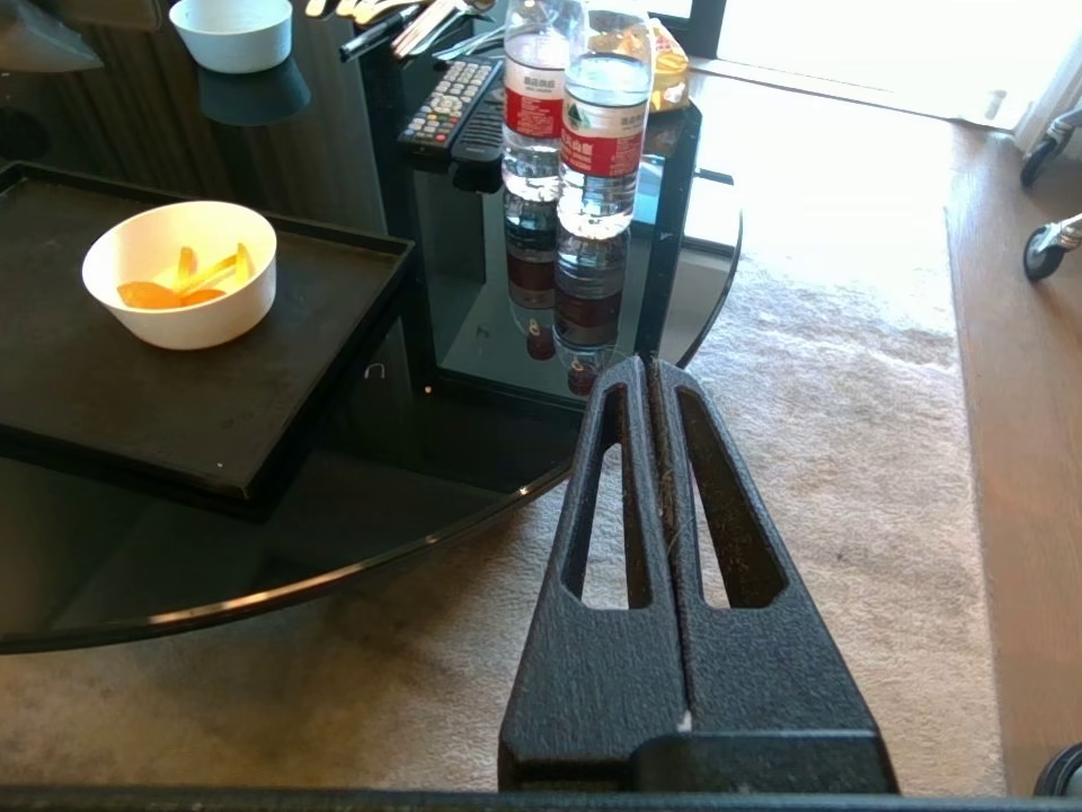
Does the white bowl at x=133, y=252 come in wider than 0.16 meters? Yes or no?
no
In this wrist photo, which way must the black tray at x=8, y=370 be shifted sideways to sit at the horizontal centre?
right
